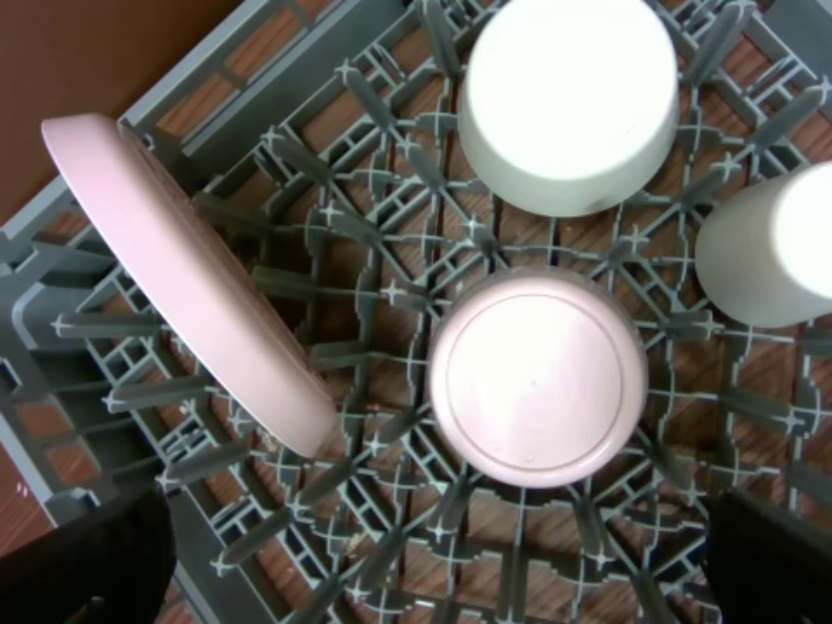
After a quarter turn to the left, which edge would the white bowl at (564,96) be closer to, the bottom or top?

Top

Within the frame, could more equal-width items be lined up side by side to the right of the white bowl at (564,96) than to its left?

No

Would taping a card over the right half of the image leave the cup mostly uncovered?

No

